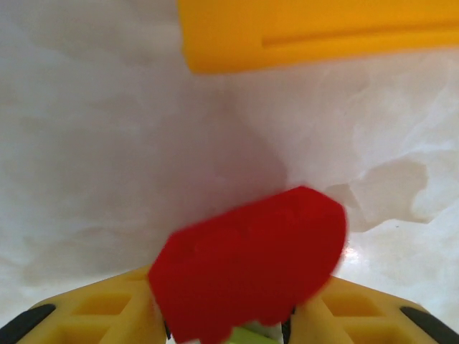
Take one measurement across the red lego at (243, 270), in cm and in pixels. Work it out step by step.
Actual size ≈ 4.9 cm
Opposite edges: (156, 301), (346, 234)
Apparent size = sqrt((346 - 156)^2 + (301 - 234)^2) = 201 px
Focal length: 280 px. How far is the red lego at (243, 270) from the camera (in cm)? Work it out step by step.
Distance from the camera = focal length * actual size / apparent size = 280 * 4.9 / 201 = 6.8 cm
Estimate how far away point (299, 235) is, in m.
0.07
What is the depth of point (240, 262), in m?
0.07
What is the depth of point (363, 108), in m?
0.10
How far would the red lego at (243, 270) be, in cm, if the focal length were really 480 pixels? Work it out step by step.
Distance from the camera = focal length * actual size / apparent size = 480 * 4.9 / 201 = 11.7 cm
